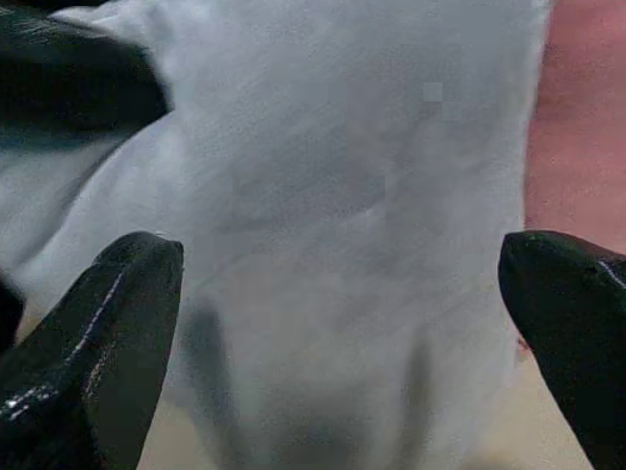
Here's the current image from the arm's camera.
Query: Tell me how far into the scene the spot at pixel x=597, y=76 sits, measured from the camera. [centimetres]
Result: 22.7 centimetres.
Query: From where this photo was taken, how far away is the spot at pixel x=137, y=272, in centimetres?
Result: 8.0 centimetres.
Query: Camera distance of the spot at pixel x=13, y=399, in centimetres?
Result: 5.8 centimetres.
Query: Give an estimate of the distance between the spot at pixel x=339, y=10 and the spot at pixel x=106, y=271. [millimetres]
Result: 90 millimetres.
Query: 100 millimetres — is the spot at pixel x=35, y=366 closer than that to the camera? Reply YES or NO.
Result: YES.
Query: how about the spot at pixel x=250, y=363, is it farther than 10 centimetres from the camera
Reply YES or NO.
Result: YES.
